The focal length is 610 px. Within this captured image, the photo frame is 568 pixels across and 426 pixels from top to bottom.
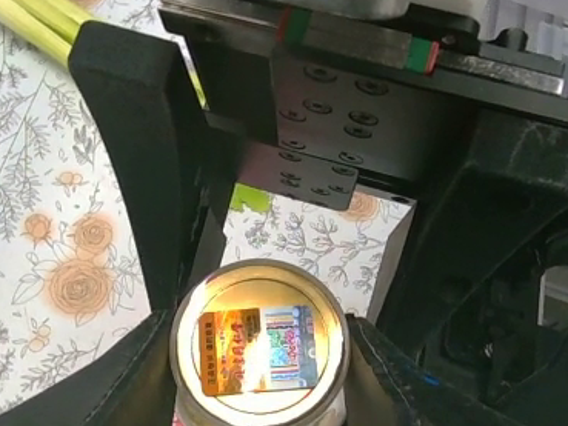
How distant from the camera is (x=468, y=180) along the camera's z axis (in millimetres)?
112

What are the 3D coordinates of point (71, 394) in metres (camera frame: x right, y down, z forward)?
(-0.032, 0.027, 0.088)

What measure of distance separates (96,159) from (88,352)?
0.152 meters

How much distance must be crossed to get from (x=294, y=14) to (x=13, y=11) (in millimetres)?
440

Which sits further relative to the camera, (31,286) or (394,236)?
(31,286)

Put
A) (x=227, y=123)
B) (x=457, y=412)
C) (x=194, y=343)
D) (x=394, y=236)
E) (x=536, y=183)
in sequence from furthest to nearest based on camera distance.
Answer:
1. (x=394, y=236)
2. (x=227, y=123)
3. (x=194, y=343)
4. (x=536, y=183)
5. (x=457, y=412)

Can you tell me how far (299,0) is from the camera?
6.9 centimetres

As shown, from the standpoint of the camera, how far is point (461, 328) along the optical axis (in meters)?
0.444

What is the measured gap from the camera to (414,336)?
15.4 centimetres

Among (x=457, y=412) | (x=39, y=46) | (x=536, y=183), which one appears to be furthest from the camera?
(x=39, y=46)

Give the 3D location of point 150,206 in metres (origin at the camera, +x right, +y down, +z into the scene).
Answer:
(-0.033, -0.001, 0.147)

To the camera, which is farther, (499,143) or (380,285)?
(380,285)

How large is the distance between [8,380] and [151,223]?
28.3 centimetres

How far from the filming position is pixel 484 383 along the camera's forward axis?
1.411ft

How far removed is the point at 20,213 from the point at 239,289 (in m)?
0.345

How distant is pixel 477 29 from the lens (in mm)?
115

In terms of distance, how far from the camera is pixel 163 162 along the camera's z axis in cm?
13.6

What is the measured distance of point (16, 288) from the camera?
0.402m

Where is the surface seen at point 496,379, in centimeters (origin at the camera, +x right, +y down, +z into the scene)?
(15.1, 11.9, 42.6)

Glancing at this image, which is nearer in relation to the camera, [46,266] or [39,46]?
[46,266]

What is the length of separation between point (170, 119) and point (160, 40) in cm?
1.5

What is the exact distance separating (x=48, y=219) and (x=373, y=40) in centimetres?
36.9

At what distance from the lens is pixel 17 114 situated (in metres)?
0.468
